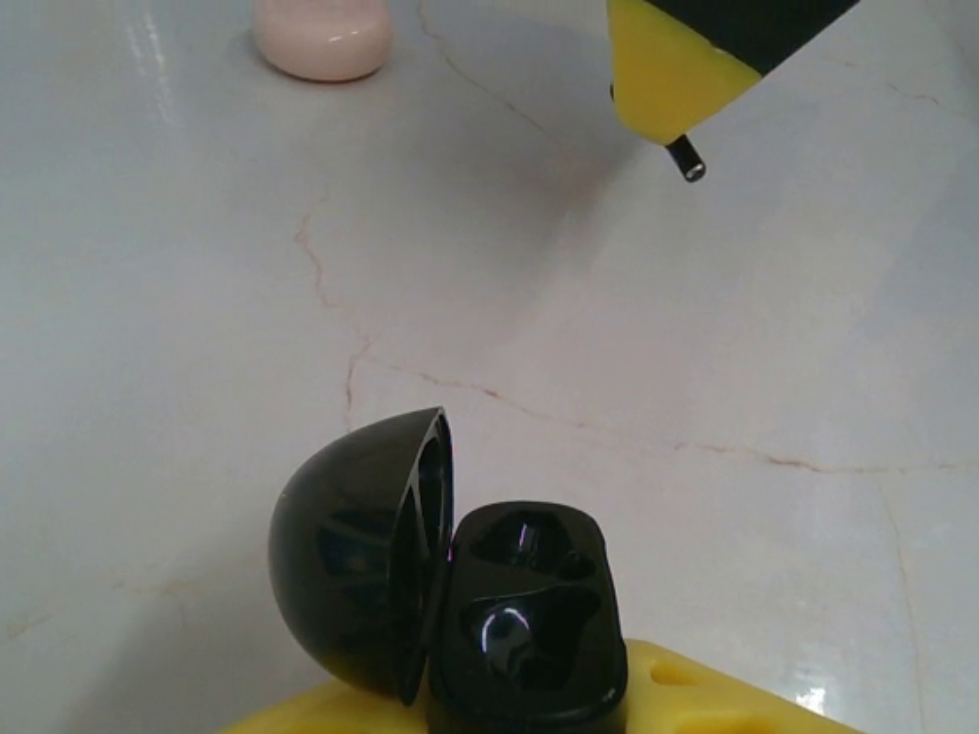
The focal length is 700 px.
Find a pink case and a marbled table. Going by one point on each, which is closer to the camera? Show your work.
Pink case: at (321, 34), depth ≈ 24.0 cm
Marbled table: at (747, 355), depth ≈ 19.4 cm
Compare the depths: 19.4 < 24.0
Closer: marbled table
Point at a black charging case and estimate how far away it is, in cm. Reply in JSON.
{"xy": [524, 621], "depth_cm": 7.8}
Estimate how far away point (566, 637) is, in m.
0.079
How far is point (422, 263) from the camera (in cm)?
19.9
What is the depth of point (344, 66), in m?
0.246
